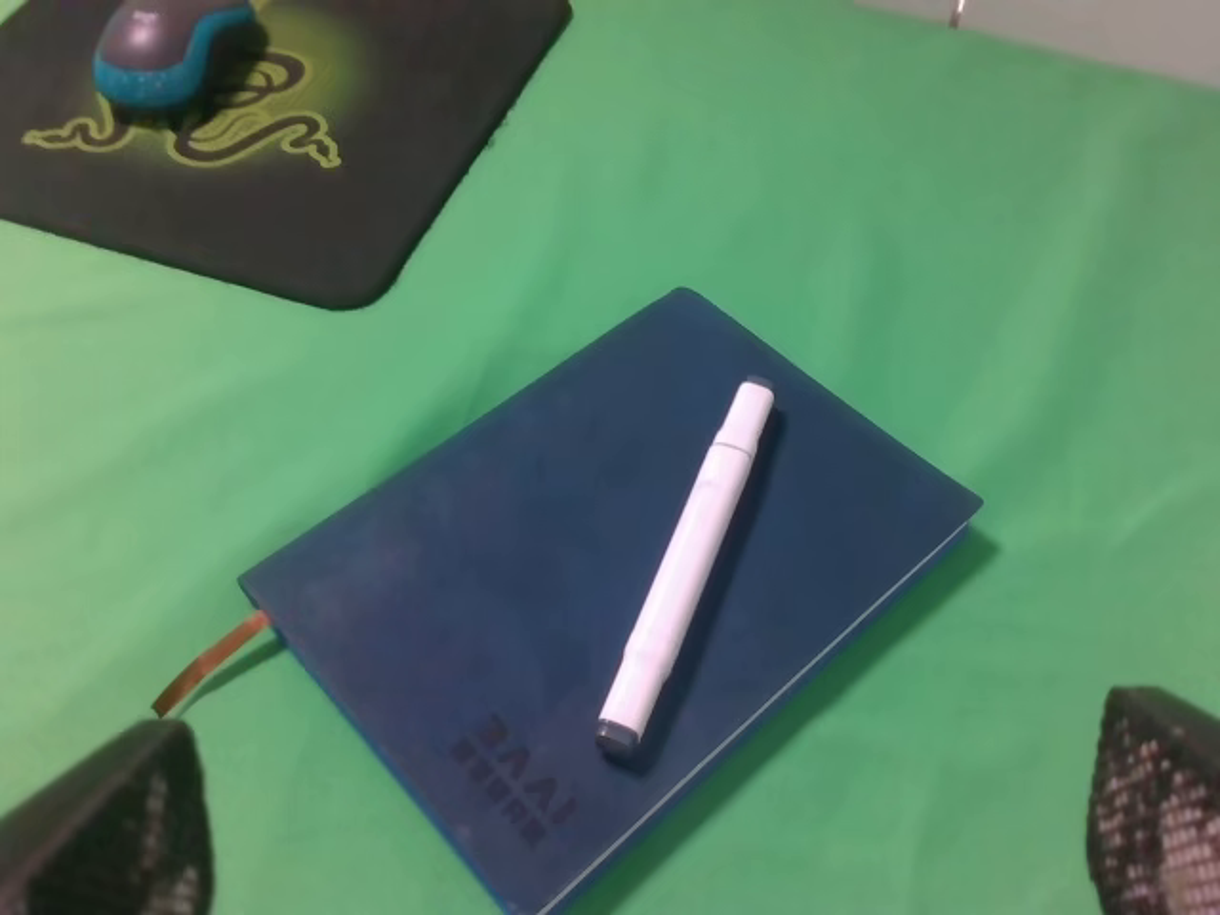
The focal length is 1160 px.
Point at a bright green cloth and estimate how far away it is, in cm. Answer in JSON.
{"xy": [967, 223], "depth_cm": 53.3}
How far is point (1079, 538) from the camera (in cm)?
43.1
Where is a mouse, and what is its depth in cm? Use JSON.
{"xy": [155, 46], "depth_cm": 55.7}
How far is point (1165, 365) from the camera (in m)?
0.482
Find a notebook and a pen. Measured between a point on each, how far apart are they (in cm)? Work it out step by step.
Notebook: at (460, 609), depth ≈ 39.1 cm
Pen: at (689, 561), depth ≈ 38.7 cm
Offset in the image plane ≈ 7.9 cm
Depth offset = 39.1 − 38.7 = 0.4 cm
Straight-line distance = √(offset in the image plane² + depth offset²) = √(7.9² + 0.4²) = 7.9 cm
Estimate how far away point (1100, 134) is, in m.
0.572
